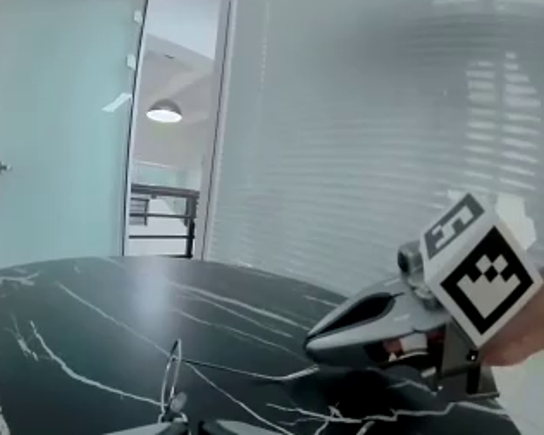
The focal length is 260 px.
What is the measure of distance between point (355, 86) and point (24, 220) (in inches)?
62.07

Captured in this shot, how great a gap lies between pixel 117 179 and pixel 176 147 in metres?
1.071

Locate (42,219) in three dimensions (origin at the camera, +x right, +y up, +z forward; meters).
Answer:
(-1.244, 0.078, 1.119)

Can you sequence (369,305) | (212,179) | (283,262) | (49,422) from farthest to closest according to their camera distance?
(212,179) > (283,262) > (369,305) > (49,422)

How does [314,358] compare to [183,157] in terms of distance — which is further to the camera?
[183,157]

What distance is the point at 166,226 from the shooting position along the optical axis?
2.127 m

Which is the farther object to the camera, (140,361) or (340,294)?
(340,294)

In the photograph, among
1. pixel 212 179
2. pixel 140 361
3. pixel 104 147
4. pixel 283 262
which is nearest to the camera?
pixel 140 361

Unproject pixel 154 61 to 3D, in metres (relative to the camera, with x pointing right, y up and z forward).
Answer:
(-0.934, 1.459, 2.149)

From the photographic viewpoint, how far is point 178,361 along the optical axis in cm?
19.8

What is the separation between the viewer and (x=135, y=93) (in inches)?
60.44

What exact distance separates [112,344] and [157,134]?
2.499 m

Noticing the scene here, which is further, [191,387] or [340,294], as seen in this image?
[340,294]

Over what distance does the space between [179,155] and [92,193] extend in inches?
48.00

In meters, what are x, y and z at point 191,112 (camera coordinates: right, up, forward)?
(-0.738, 1.076, 2.576)

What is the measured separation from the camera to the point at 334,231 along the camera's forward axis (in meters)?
0.640

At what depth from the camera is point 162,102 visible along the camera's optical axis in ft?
7.652

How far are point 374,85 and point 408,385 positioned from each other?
0.605 meters

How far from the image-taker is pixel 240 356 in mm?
233

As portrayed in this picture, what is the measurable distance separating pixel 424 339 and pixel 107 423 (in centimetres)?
23.4

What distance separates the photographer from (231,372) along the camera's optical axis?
203 millimetres

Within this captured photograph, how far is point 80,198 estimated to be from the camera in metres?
1.298

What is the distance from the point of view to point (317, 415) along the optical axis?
170 millimetres
